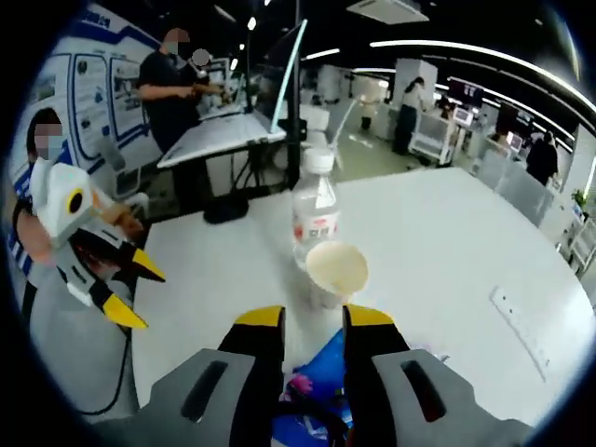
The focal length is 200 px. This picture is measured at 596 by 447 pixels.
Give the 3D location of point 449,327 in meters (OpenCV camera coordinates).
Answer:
(0.206, 0.161, 0.198)

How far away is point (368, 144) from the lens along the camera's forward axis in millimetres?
3334

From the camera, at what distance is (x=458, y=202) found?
47.1cm

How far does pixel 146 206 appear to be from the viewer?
0.763 m

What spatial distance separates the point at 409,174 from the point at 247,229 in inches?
21.25

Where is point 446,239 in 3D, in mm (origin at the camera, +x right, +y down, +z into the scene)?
(297, 49, 345)

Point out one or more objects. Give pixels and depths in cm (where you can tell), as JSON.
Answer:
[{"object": "flush socket strip", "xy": [524, 328]}, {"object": "cup", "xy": [335, 269], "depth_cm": 22.3}, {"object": "blue packet", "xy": [313, 387]}]

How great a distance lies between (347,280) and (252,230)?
21.9 centimetres

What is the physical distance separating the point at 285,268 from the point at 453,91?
358.9 centimetres

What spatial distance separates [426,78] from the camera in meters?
2.395

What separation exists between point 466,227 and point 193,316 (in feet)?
1.935

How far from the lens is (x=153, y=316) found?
198 mm

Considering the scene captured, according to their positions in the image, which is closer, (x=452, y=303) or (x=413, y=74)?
(x=452, y=303)

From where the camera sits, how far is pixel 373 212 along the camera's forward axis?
0.416m

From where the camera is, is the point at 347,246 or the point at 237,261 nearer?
the point at 347,246

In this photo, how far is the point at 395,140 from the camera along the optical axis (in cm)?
298.5

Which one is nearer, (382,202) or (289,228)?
(289,228)

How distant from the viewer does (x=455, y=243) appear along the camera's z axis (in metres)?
0.335
